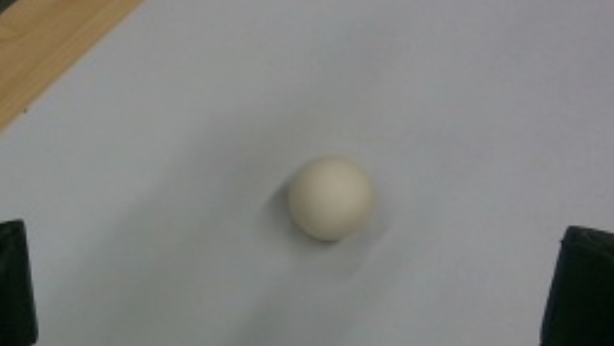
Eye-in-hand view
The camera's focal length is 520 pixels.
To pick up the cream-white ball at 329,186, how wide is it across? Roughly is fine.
4 cm
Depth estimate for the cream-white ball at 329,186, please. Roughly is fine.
23 cm
